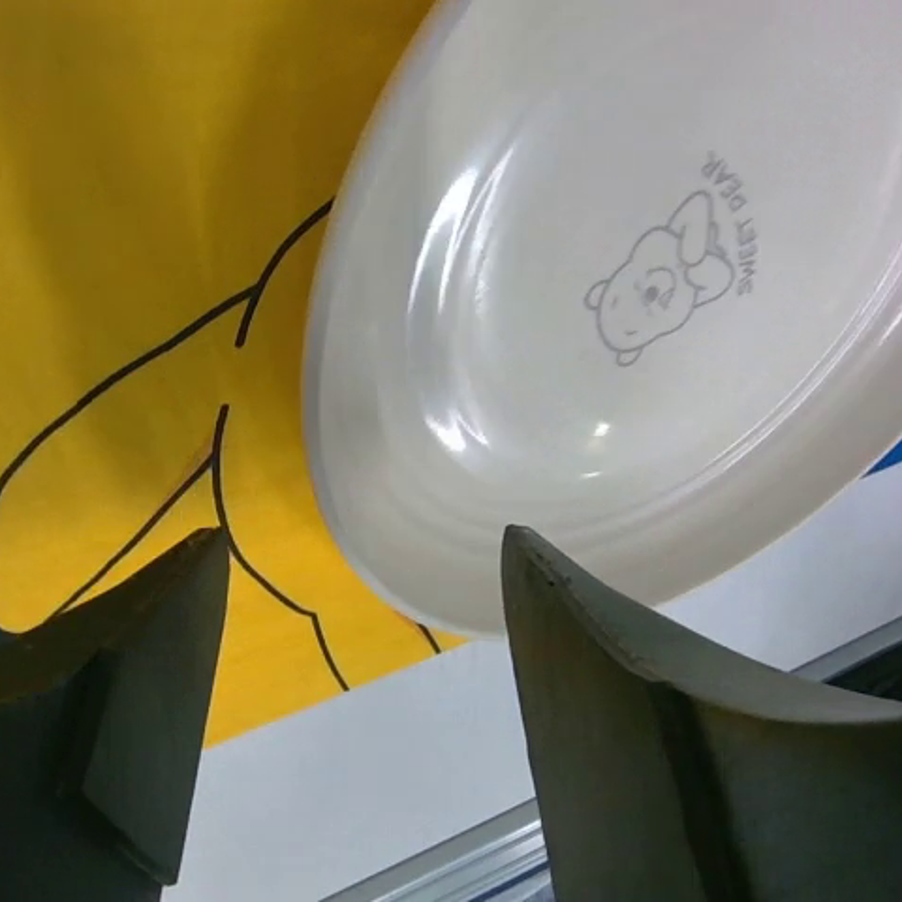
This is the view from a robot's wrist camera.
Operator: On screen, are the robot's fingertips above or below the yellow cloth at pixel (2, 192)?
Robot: Below.
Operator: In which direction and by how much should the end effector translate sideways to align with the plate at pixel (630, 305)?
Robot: Right: 0.064 m.
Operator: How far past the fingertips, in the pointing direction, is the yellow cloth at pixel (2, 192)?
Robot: 0.021 m.
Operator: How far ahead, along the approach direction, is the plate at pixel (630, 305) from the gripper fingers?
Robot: 0.058 m.
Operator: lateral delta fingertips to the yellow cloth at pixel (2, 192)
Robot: Left: 0.056 m.
